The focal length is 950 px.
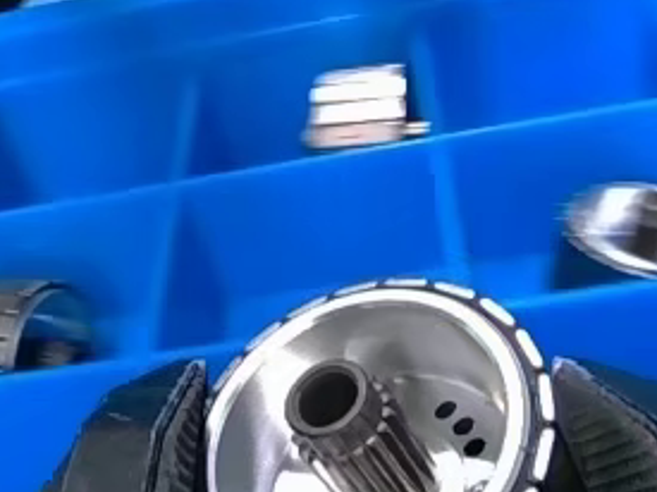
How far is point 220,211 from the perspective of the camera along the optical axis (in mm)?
187

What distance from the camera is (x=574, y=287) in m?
0.17

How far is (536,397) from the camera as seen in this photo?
8.5 cm

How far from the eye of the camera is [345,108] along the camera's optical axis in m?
0.20

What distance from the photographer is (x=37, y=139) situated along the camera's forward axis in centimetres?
21.9

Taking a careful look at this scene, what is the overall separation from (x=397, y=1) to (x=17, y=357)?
111 mm

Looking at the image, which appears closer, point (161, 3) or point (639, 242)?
point (639, 242)

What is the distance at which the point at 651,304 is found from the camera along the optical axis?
0.483 ft

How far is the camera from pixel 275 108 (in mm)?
219

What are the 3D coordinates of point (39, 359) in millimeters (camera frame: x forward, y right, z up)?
(170, -53, -21)

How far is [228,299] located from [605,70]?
9.7cm

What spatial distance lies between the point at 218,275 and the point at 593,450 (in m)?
0.12

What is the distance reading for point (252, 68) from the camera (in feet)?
0.71

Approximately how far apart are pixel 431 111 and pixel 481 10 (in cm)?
2.8

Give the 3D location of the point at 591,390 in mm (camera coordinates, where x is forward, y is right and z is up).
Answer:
(87, 24, -13)

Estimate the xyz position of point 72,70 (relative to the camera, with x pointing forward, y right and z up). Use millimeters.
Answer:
(214, -58, 40)

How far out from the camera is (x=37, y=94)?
215mm

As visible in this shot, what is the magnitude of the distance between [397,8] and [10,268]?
0.10 m

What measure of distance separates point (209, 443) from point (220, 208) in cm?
10.1
